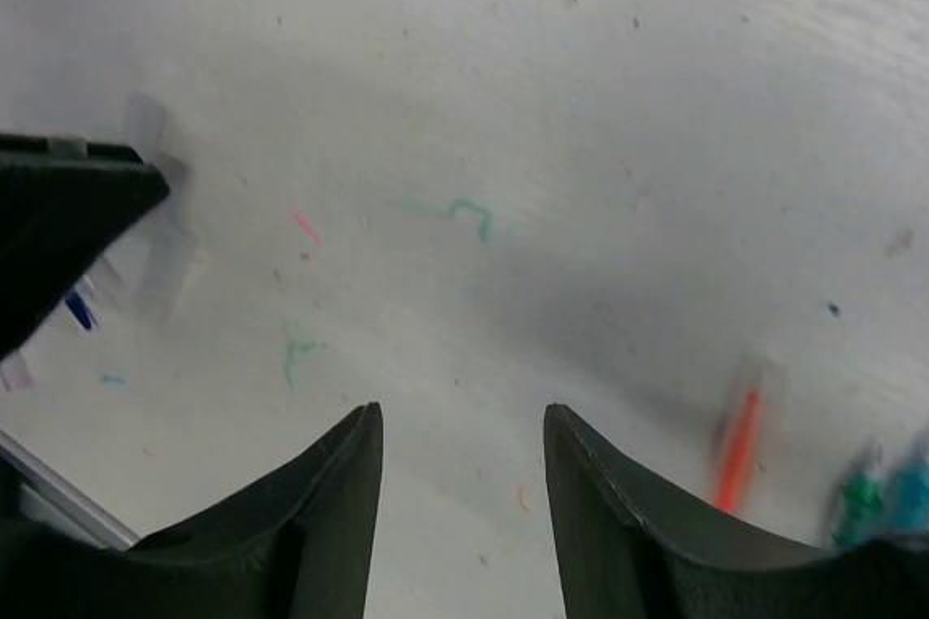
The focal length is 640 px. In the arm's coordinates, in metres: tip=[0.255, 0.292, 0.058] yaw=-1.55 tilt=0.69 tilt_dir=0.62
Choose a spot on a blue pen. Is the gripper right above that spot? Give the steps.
Blue pen: at (918, 480)
Going straight down, the gripper lands at: (531, 325)
Gap right in the picture ~ 0.102 m
Gap up in the picture ~ -0.026 m
Picture right, in the arm's axes = (cos(yaw), sin(yaw)) = (cos(-1.55), sin(-1.55)) = (0.021, -1.000)
Picture up, in the arm's axes = (-sin(yaw), cos(yaw)) = (1.000, 0.021)
Move = gap right * picture right + gap up * picture up = 0.102 * (0.021, -1.000) + (-0.026) * (1.000, 0.021) = (-0.024, -0.103) m
Goal = tip + move = (0.255, 0.292) + (-0.024, -0.103) = (0.231, 0.189) m
Distance to move = sqrt((-0.024)**2 + (-0.103)**2) = 0.106 m
Lined up (within 0.02 m)? 0.106 >= 0.02, so no
